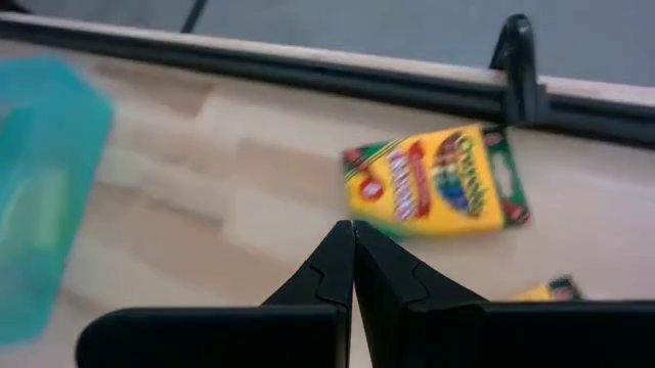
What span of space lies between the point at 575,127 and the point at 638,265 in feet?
0.28

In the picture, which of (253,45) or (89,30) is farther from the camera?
(89,30)

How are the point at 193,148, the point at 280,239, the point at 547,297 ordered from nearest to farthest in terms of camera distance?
the point at 547,297
the point at 280,239
the point at 193,148

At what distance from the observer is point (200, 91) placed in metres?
0.32

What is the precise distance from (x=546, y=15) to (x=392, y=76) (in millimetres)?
1171

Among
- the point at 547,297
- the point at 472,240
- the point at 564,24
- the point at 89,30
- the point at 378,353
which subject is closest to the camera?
the point at 378,353

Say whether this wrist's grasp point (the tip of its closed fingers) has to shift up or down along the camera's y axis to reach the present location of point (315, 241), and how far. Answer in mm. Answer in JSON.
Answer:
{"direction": "down", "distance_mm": 25}

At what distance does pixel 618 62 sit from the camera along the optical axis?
0.97 m

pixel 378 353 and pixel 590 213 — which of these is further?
pixel 590 213

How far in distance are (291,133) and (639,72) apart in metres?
1.18

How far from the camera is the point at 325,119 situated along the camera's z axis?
27.5cm

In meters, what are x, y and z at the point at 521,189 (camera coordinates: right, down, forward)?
(0.128, 0.005, 0.217)

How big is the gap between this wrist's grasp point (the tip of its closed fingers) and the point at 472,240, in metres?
0.14

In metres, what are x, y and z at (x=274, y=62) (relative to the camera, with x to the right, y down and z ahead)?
(-0.044, -0.104, 0.291)

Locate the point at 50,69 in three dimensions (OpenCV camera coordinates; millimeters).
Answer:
(-243, -101, 294)

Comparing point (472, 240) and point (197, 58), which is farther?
point (197, 58)

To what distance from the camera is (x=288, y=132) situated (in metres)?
0.28

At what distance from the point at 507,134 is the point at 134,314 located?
0.25 meters

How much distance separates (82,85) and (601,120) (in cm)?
41.3

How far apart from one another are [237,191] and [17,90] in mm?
312

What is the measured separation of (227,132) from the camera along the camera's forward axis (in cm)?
29.8

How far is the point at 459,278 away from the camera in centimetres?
21.3

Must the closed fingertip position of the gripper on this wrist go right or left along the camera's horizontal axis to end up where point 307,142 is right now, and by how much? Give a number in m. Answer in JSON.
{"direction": "left", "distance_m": 0.025}

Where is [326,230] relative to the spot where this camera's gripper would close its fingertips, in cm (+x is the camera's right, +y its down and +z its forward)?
(-0.9, 1.7, 13.7)

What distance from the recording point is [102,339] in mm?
37

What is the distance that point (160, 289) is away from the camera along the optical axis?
27.0 centimetres

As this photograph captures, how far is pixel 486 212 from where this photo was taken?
0.21 m
